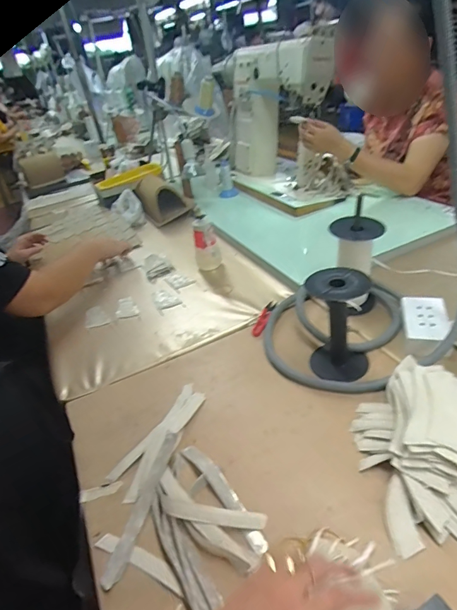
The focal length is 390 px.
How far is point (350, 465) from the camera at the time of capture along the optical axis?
511mm

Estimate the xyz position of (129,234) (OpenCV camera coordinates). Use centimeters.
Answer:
(-29.6, -21.1, 117.4)

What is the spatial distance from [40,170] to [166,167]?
0.69 metres

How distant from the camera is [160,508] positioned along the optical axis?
48.6cm

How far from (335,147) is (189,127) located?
667mm

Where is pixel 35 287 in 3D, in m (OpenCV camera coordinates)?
(-0.380, -0.035, 0.772)

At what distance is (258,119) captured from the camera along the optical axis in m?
1.28

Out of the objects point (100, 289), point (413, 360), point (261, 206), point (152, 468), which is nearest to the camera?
point (152, 468)

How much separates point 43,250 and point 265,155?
798 mm

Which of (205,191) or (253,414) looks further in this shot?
(205,191)

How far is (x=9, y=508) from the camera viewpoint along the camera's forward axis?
1.442 feet

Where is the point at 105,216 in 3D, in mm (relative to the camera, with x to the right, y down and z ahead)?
(-373, -269, 1190)

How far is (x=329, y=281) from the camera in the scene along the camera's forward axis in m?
0.59

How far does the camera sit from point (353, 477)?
19.58 inches

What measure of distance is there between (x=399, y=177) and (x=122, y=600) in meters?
1.15

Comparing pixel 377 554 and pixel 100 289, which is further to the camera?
pixel 100 289

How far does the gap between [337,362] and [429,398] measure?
0.15 meters

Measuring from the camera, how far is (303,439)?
558 millimetres

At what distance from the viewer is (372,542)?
434mm

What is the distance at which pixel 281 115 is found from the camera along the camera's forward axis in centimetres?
133.1

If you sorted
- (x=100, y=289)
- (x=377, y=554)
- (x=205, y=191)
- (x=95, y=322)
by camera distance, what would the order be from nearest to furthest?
(x=377, y=554), (x=95, y=322), (x=100, y=289), (x=205, y=191)

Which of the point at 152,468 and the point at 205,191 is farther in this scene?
the point at 205,191

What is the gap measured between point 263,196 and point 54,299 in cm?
68.1
